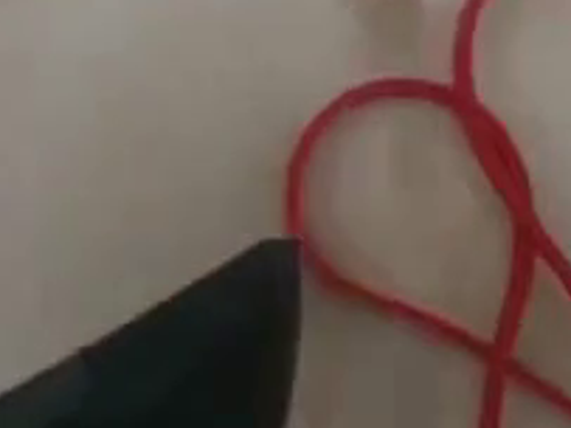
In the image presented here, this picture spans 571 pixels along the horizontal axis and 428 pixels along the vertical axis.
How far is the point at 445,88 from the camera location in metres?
0.118

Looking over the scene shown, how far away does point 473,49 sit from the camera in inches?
4.63

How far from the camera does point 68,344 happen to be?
11.8 centimetres

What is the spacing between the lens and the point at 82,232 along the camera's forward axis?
117 millimetres

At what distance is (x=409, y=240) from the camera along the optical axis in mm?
118

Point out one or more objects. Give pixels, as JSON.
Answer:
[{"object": "looped red rubber band", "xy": [521, 237]}]

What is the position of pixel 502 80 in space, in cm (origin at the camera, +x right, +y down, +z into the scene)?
(2.9, -1.8, 11.8)

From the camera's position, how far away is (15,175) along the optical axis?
11.7 cm

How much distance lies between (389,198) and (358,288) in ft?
0.040

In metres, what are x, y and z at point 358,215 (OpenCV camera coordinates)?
(0.010, 0.000, 0.118)

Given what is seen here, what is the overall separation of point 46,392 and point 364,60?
0.061m

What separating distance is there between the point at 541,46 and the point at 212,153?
45 millimetres

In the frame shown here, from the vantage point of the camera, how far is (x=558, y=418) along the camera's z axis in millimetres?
119

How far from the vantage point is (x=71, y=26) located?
11.7 centimetres
